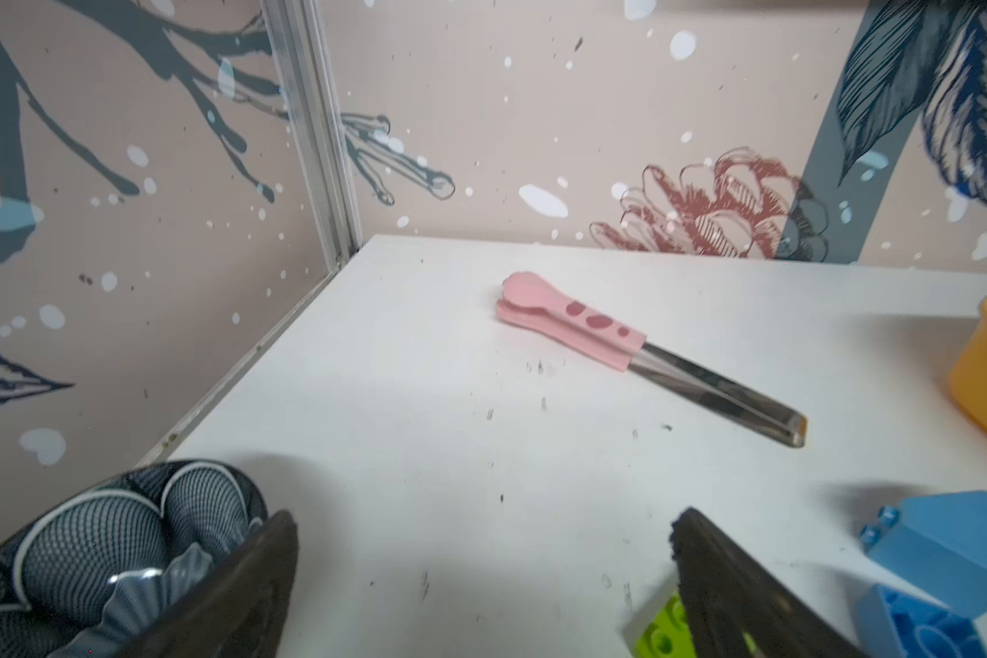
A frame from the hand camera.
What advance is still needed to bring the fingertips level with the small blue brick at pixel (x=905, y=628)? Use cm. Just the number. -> 2.3
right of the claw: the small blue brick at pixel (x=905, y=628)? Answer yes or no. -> Yes.
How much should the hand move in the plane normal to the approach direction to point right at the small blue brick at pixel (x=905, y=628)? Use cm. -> right by 17.5, down by 9.4
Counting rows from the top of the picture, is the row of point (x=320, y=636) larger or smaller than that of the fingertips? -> Larger.
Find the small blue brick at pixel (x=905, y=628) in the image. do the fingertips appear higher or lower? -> Higher.
